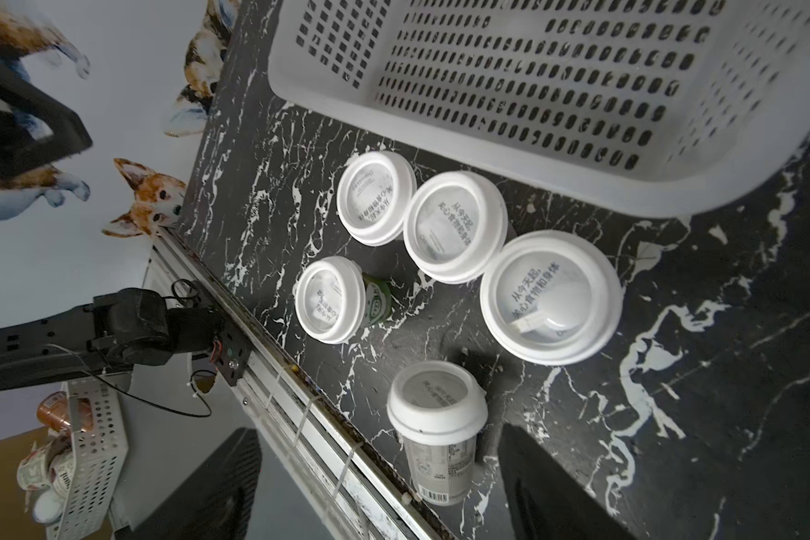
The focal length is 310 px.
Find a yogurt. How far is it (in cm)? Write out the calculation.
Pixel: (341, 300)
Edge pixels: (320, 260), (357, 329)
Apparent span = sqrt((357 - 320)**2 + (329 - 260)**2) = 78 px
True span ~ 6.5 cm
Depth = focal length * true span / apparent span = 310 * 6.5 / 78 = 25.8 cm
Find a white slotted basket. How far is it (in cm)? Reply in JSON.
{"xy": [639, 96], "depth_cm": 21.4}
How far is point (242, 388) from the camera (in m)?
0.451
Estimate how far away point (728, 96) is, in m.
0.159
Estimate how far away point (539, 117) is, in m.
0.250
